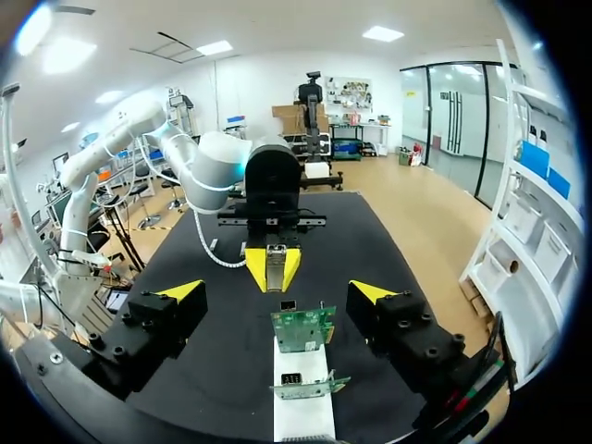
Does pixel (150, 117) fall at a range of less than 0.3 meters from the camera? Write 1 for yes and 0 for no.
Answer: 0
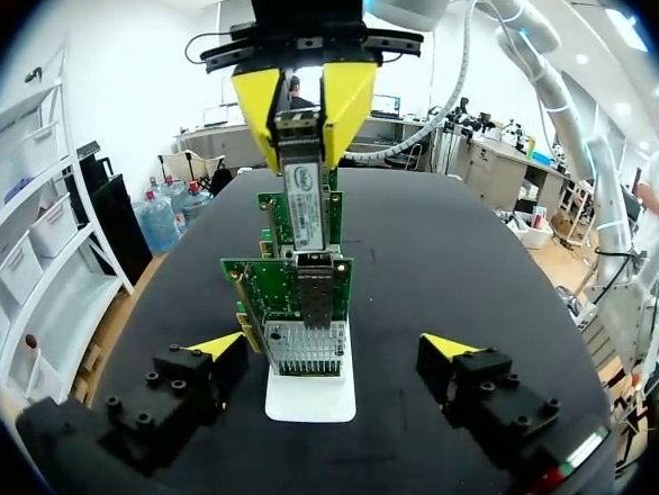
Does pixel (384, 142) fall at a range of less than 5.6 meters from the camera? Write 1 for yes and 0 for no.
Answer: 1
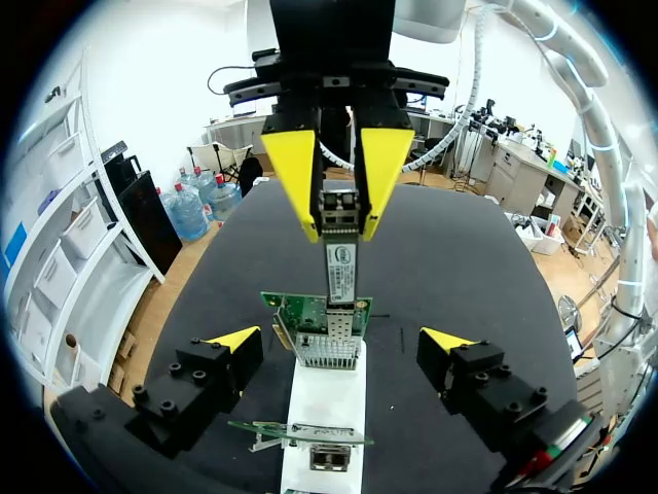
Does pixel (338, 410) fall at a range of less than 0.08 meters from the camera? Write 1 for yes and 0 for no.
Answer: 0
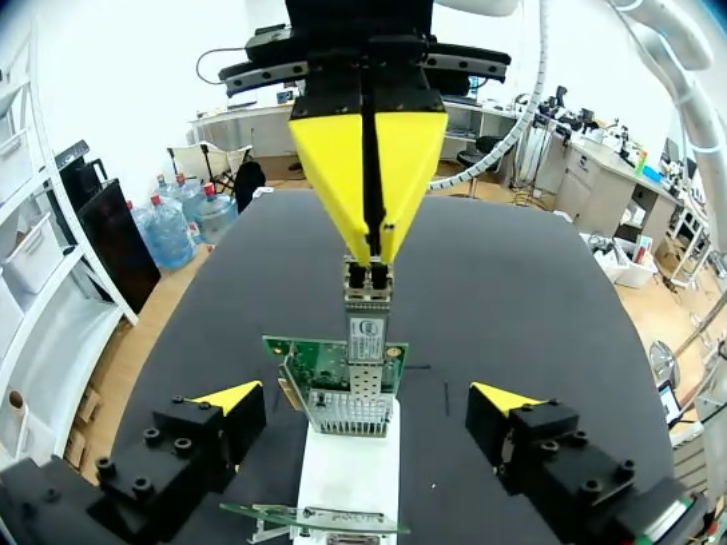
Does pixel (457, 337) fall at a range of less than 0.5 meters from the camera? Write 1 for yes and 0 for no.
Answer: 1
